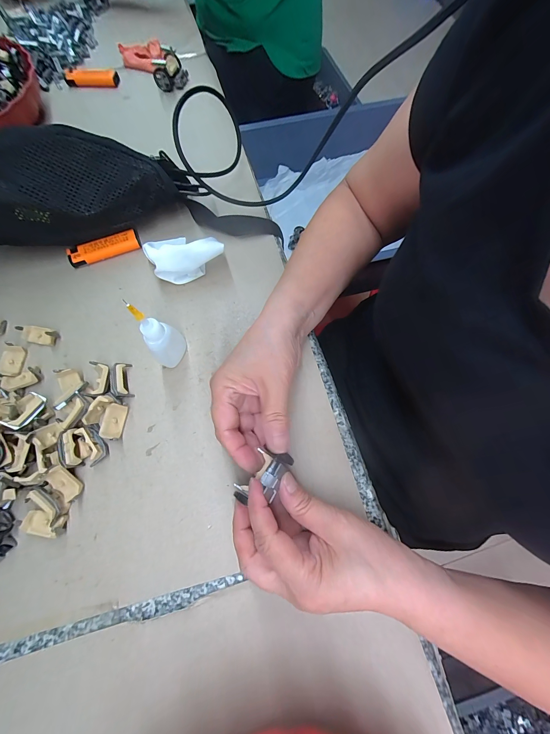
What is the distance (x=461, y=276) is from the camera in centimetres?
16.6

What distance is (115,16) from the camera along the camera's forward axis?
560 mm

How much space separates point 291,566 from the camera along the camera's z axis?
173mm

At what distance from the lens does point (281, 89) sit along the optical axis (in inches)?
25.10

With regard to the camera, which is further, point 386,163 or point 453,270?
point 386,163

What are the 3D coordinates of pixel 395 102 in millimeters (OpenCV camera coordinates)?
(280, -615, 660)

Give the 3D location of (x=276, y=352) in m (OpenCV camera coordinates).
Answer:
(0.001, -0.012, 0.222)

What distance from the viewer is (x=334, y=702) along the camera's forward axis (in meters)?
0.204

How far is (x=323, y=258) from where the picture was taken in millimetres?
279

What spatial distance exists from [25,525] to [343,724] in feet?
0.937

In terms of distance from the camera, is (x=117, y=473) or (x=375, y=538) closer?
(x=375, y=538)

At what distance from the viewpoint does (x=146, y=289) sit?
329 mm

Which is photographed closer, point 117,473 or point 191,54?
point 117,473

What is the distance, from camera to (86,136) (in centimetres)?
29.3

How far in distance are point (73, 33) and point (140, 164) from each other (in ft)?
1.581

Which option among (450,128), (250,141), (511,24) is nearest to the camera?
(511,24)

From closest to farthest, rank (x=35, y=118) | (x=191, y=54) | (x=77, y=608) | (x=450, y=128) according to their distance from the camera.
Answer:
(x=450, y=128) → (x=77, y=608) → (x=35, y=118) → (x=191, y=54)

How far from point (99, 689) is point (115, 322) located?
309mm

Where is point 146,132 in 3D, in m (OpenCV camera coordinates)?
(-0.227, -0.414, 0.501)

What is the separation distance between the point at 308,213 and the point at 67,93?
51.4 centimetres

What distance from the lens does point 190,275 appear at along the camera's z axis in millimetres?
322

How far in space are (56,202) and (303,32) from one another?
28.33 inches
